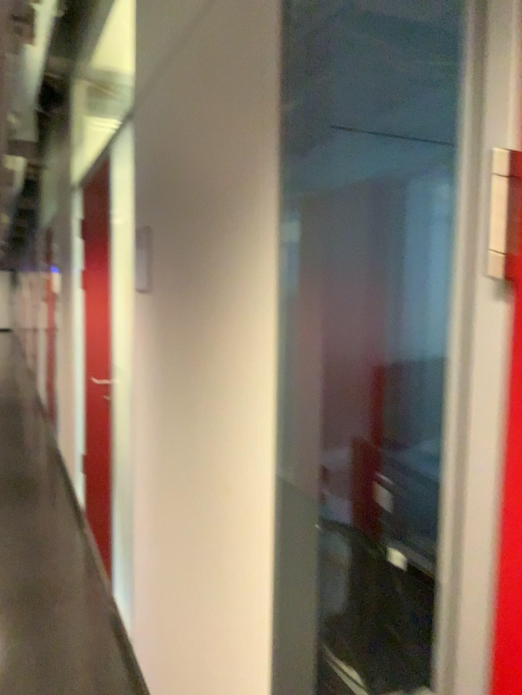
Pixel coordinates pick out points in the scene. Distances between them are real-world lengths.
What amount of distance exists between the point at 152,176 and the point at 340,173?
1.16 m

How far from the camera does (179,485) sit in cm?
174

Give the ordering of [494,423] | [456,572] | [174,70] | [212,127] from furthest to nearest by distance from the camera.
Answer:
[174,70]
[212,127]
[456,572]
[494,423]

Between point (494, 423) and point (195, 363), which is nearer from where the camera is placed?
point (494, 423)

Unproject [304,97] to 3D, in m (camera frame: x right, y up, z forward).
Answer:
(0.08, 0.43, 1.03)

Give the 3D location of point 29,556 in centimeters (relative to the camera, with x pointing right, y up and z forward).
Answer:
(-131, -123, 332)

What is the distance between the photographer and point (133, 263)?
2.45 meters

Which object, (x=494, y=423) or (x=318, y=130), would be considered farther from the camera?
(x=318, y=130)

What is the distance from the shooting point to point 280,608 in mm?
1102

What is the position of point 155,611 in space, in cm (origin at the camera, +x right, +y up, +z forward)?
(-37, -96, 206)

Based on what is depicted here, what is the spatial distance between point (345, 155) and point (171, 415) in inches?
41.6

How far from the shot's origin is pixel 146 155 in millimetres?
2100

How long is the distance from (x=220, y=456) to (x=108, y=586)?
2.01m

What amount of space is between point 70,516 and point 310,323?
3.40 meters

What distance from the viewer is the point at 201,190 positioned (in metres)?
1.53

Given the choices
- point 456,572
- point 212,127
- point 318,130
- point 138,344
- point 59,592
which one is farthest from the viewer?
point 59,592

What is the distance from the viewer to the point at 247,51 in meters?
1.23

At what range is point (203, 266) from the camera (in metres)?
1.50

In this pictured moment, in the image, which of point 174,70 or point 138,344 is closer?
point 174,70

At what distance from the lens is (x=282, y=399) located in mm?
1081

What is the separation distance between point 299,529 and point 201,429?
52cm

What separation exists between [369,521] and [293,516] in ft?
0.51

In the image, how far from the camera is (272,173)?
3.56ft
